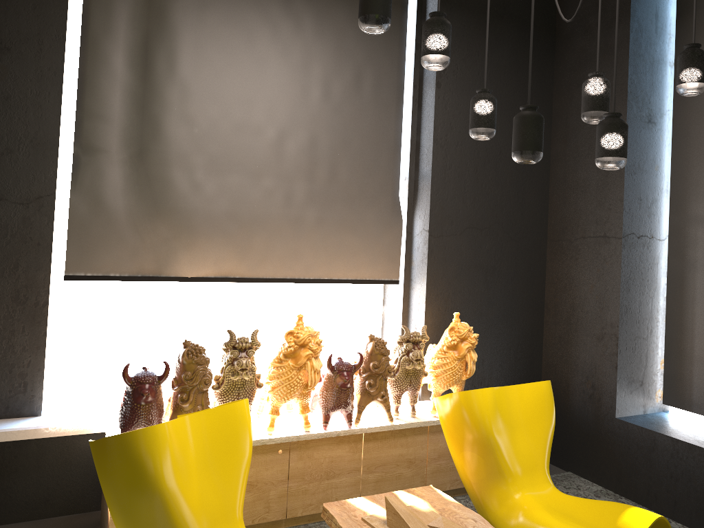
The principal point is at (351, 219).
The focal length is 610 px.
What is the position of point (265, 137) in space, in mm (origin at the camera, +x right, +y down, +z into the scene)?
(-559, -527, 3907)

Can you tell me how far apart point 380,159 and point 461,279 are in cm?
103

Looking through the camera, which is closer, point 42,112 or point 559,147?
point 42,112

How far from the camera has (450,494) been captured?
3.85 m

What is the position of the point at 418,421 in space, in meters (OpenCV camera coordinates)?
(0.40, 1.22, 3.68)

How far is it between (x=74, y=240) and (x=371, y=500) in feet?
6.96

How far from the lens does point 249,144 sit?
3860 millimetres

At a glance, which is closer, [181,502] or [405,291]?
[181,502]

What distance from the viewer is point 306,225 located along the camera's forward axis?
403cm

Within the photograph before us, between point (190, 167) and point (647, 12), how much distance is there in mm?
3294

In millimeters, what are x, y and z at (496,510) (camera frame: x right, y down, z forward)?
(710, 1432, 2997)

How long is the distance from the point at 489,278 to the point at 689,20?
226 cm

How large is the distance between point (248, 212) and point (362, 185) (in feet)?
2.78

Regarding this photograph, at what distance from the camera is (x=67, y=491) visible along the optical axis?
3371 mm

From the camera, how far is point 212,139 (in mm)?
3742

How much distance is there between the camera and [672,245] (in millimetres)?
4253

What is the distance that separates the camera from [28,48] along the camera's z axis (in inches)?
130

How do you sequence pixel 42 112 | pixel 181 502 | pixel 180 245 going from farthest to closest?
1. pixel 180 245
2. pixel 42 112
3. pixel 181 502

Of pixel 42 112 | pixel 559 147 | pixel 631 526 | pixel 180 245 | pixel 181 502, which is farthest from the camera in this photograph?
pixel 559 147

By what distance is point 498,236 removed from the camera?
4.50 metres

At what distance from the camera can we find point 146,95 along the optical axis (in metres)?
3.56

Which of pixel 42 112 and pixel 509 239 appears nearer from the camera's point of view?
pixel 42 112

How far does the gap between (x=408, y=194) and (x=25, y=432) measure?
2.75 meters
